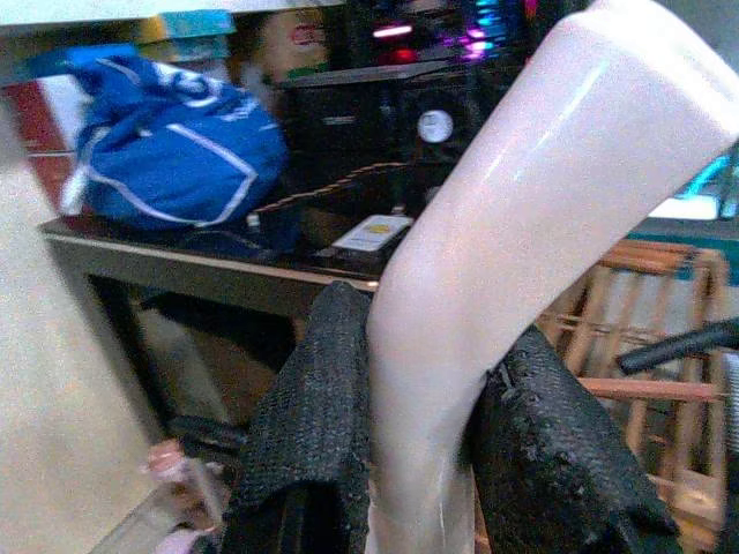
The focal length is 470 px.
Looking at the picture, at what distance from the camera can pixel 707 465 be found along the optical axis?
505mm

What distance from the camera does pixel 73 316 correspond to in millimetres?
918

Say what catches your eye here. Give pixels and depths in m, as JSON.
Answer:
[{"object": "dustpan", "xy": [508, 230], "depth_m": 0.062}]

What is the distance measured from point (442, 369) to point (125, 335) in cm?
95.1

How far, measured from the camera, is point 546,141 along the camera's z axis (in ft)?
0.198

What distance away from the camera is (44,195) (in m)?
0.857

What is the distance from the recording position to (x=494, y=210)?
6.2cm

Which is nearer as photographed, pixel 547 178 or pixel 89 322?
pixel 547 178

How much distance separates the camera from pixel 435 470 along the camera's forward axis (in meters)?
0.077

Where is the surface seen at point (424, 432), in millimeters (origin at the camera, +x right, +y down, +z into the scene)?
(9, 25, 73)

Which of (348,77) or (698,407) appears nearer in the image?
(698,407)

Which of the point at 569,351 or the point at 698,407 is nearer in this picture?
the point at 698,407

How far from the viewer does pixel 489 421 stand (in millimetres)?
70

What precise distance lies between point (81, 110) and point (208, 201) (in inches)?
12.09

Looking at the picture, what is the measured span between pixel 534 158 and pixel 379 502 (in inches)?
2.50

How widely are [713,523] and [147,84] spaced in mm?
876

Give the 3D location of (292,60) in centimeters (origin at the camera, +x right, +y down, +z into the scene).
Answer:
(-17.6, -48.8, 107.5)

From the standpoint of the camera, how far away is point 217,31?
873 mm
